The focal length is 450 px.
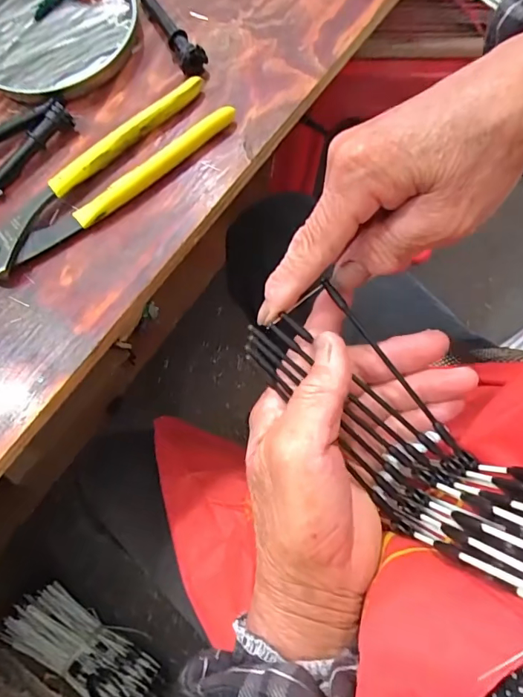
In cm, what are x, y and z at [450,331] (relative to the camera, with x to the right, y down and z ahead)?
(18.3, -1.7, 44.5)

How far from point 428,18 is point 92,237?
62.0 cm

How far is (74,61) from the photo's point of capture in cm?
34.4

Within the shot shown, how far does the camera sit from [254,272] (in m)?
0.50

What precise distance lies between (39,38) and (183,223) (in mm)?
195

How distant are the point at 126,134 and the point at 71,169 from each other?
0.149 ft

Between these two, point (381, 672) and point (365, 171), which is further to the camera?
point (365, 171)

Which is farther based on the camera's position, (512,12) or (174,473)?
(174,473)

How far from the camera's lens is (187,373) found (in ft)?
3.33

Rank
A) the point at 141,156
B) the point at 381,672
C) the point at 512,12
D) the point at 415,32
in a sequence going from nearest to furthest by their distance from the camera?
the point at 381,672
the point at 512,12
the point at 141,156
the point at 415,32

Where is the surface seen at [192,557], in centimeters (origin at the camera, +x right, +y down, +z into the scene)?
(-6.4, 19.2, 41.3)

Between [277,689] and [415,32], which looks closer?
[277,689]

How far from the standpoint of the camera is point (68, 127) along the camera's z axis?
32.6 cm

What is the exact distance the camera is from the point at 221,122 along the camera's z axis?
316 mm

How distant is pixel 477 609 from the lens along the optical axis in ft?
0.52

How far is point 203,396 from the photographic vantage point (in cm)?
98.8

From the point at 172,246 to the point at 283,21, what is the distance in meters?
0.21

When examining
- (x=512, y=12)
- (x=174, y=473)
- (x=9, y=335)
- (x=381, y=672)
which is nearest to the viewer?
(x=381, y=672)

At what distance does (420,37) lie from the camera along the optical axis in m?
0.65

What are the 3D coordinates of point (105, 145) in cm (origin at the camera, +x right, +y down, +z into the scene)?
(-10.8, -14.0, 30.8)

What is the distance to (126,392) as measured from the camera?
3.189 ft

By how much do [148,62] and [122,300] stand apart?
0.650 ft

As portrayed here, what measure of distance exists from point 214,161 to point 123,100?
89 mm
